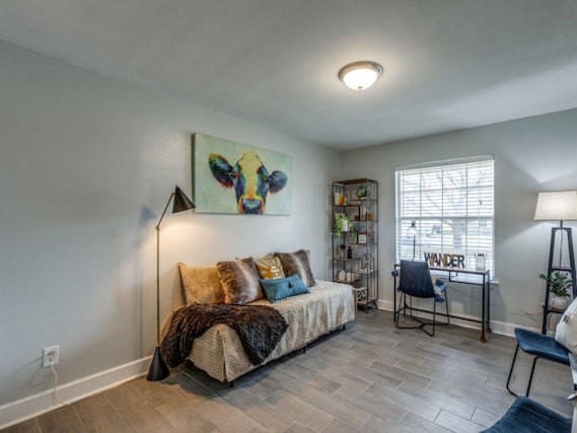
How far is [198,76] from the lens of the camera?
2.45 metres

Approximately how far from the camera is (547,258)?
10.2ft

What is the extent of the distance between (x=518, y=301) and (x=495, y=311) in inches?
11.0

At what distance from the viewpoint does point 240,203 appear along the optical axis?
3.38m

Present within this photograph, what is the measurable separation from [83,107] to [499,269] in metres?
4.49

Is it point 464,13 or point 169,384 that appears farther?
point 169,384

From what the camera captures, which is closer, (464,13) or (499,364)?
(464,13)

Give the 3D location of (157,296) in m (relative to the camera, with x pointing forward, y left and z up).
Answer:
(2.73, 1.18, -0.72)

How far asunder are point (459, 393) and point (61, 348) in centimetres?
300

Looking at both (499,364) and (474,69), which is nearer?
(474,69)

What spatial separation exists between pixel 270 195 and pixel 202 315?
170 centimetres

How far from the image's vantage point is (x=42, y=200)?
218cm

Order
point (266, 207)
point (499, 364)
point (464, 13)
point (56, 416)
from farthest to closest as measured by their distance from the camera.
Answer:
1. point (266, 207)
2. point (499, 364)
3. point (56, 416)
4. point (464, 13)

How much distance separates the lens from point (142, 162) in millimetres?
2660

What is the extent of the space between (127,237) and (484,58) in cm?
312

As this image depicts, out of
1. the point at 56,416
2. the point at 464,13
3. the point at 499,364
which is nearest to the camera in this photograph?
the point at 464,13

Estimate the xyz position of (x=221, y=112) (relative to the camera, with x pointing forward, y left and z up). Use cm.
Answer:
(324, 72, 113)

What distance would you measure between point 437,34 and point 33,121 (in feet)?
9.13

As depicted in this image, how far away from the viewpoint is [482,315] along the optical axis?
132 inches

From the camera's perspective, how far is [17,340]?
2.08m

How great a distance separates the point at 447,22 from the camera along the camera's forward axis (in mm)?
1726

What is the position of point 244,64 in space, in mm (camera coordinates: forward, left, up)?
(2260, 326, 1152)

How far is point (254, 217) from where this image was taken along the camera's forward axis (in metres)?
3.58
